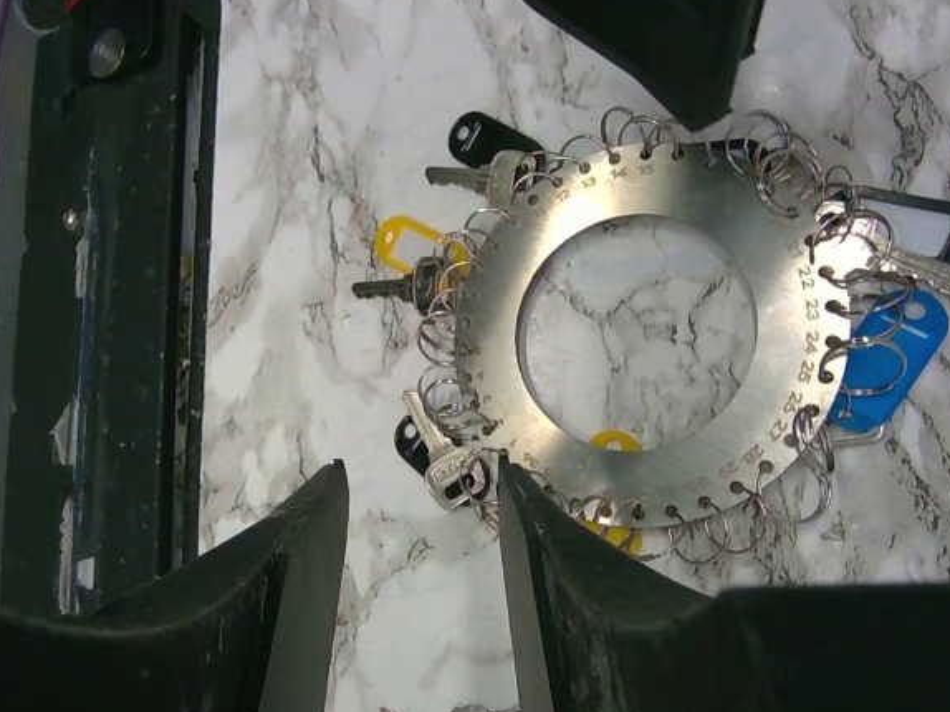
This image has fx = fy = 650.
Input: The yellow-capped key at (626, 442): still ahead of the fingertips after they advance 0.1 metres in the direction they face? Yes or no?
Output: No.
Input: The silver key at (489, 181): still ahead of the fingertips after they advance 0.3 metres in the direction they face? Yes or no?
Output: No.
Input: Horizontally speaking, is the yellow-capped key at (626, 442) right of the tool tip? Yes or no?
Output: Yes.
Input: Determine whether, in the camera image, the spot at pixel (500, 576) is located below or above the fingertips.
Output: Below.
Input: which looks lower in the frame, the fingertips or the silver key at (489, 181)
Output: The fingertips.
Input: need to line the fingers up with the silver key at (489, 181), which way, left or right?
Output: right
